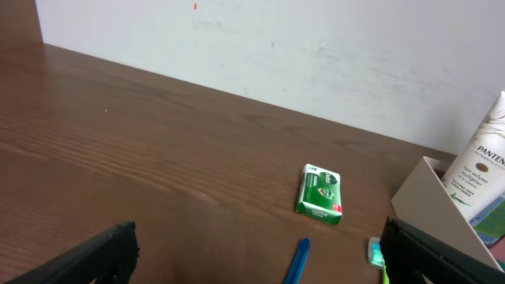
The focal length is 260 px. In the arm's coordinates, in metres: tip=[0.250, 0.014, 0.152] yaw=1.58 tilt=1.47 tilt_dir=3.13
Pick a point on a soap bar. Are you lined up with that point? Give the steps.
Soap bar: pixel (318, 202)
Where the gripper would land if it went straight down: below the picture
Gap right in the picture ≈ 0.122 m
Gap up in the picture ≈ 0.177 m
Picture right, in the arm's axes = (cos(yaw), sin(yaw)) = (cos(1.58), sin(1.58)) = (-0.009, 1.000)
Picture up, in the arm's axes = (-sin(yaw), cos(yaw)) = (-1.000, -0.009)
Move = gap right × picture right + gap up × picture up = 0.122 × (-0.009, 1.000) + 0.177 × (-1.000, -0.009) = (-0.178, 0.120) m
New position = tip + move = (0.250, 0.014) + (-0.178, 0.120) = (0.072, 0.134) m
Distance to move = √((-0.178)² + 0.120²) = 0.215 m
Lined up (within 0.02 m)? 0.215 ≥ 0.02, so no
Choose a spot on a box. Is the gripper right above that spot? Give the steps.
Box: pixel (424, 207)
Where the gripper would land if it went straight down: below the picture
Gap right in the picture ≈ 0.254 m
Gap up in the picture ≈ 0.170 m
Picture right, in the arm's axes = (cos(yaw), sin(yaw)) = (cos(1.58), sin(1.58)) = (-0.009, 1.000)
Picture up, in the arm's axes = (-sin(yaw), cos(yaw)) = (-1.000, -0.009)
Move = gap right × picture right + gap up × picture up = 0.254 × (-0.009, 1.000) + 0.170 × (-1.000, -0.009) = (-0.172, 0.252) m
New position = tip + move = (0.250, 0.014) + (-0.172, 0.252) = (0.078, 0.266) m
Distance to move = √((-0.172)² + 0.252²) = 0.305 m
Lined up (within 0.02 m)? 0.305 ≥ 0.02, so no
